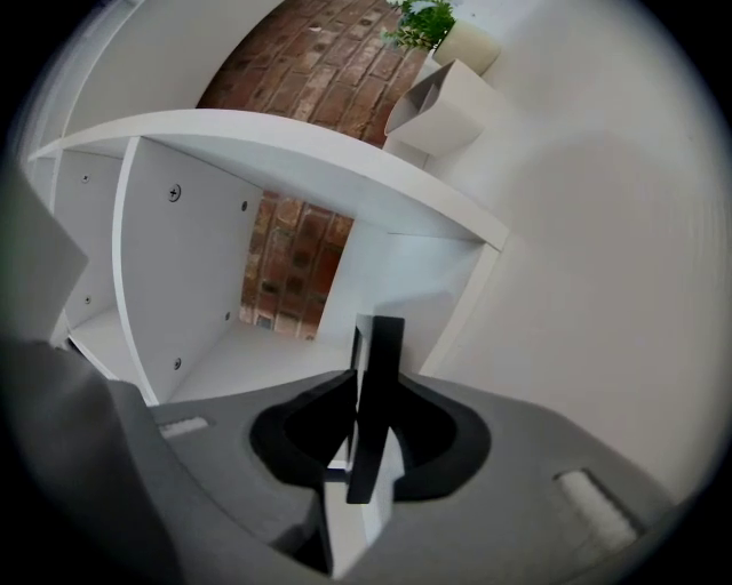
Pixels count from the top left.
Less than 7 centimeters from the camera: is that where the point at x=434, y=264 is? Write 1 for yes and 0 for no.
0
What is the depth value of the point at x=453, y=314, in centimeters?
10.7 centimeters.
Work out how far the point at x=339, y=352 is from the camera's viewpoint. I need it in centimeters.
34.4 centimeters.
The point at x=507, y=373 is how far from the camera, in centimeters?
6.9 centimeters.
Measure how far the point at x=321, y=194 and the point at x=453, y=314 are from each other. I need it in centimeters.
15.6 centimeters.
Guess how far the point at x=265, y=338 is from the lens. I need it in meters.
0.299 meters.
